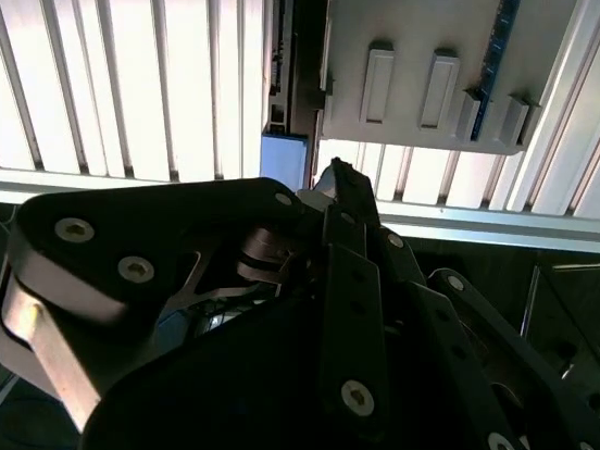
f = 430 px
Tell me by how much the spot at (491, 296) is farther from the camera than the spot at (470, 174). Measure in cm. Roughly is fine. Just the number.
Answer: 108
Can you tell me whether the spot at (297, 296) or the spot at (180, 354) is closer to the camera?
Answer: spot at (180, 354)
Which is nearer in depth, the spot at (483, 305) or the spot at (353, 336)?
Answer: spot at (353, 336)
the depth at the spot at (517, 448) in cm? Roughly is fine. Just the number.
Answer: 7
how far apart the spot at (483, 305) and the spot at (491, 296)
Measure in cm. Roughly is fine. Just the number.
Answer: 148
